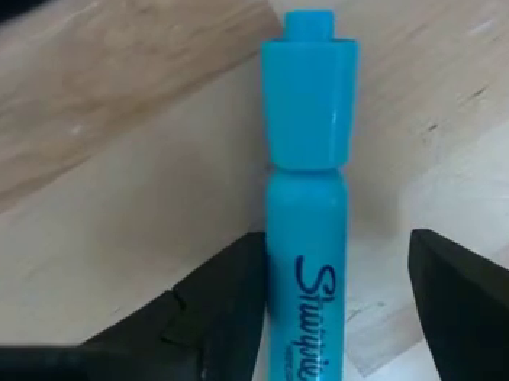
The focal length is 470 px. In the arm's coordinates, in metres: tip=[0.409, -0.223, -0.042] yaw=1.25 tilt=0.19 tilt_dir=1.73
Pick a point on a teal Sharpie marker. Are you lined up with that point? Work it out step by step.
Teal Sharpie marker: pixel (308, 199)
Spot straight below the gripper: (340, 254)
Offset right in the picture ≈ -0.010 m
Offset up in the picture ≈ 0.019 m
Picture right, in the arm's axes = (cos(yaw), sin(yaw)) = (cos(1.25), sin(1.25)) = (0.315, 0.949)
Picture up, in the arm's axes = (-sin(yaw), cos(yaw)) = (-0.949, 0.315)
Move = offset right × picture right + offset up × picture up = -0.010 × (0.315, 0.949) + 0.019 × (-0.949, 0.315) = (-0.021, -0.004) m
New position = tip + move = (0.409, -0.223) + (-0.021, -0.004) = (0.388, -0.227) m
Length of the move = √((-0.021)² + (-0.004)²) = 0.021 m
Lined up (within 0.02 m)? 0.021 ≥ 0.02, so no
